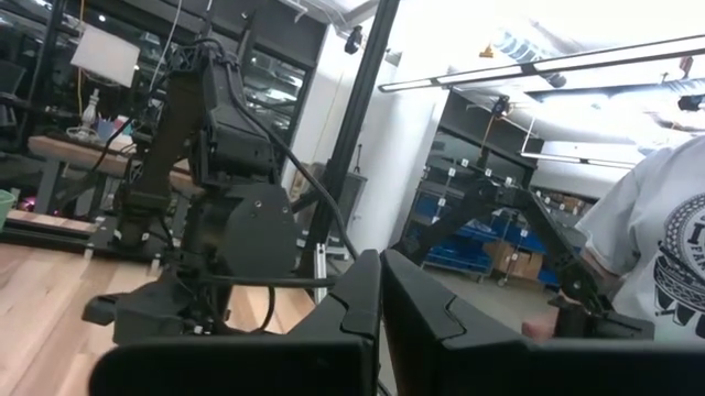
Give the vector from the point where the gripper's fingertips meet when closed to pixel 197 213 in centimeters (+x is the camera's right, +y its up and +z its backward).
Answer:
(-15.1, 0.8, -20.9)

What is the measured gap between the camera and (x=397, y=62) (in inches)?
162.18

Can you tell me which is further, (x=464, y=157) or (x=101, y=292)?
(x=464, y=157)

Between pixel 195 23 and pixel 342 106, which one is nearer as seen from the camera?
pixel 195 23

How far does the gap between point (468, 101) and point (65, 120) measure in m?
4.647

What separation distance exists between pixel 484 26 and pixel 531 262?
3144 mm

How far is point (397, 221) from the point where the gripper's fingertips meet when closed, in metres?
4.108

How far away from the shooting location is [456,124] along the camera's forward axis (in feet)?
15.876

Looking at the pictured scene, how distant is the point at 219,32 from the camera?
11.507 feet

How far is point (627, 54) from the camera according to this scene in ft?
6.506

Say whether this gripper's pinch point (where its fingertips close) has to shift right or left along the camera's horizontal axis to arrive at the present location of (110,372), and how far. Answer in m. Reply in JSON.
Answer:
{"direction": "left", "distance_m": 0.034}

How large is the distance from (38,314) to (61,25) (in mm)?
4275

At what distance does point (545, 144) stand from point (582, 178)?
0.679m

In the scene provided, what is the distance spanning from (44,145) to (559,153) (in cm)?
531.0

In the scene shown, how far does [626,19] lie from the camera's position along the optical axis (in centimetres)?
265.2

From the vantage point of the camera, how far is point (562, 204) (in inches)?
186.32

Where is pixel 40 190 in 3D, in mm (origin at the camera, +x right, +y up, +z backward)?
(-1594, 56, -1785)

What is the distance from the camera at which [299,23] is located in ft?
14.362

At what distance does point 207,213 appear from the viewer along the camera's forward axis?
29.3 centimetres

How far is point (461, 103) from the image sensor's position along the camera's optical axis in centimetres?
482.8

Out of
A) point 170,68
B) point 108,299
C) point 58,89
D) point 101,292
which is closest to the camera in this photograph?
point 108,299

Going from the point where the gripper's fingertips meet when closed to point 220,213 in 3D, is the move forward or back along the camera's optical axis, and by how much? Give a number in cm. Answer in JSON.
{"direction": "forward", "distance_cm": 16.6}

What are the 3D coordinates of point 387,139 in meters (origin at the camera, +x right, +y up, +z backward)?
(0.374, 0.734, -4.178)

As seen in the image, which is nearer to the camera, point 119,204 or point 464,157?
point 119,204

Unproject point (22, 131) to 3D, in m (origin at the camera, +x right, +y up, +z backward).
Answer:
(-3.239, 0.687, -3.437)

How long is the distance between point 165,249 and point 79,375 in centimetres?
35.3

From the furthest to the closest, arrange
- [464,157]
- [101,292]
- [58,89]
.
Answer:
[464,157] → [58,89] → [101,292]
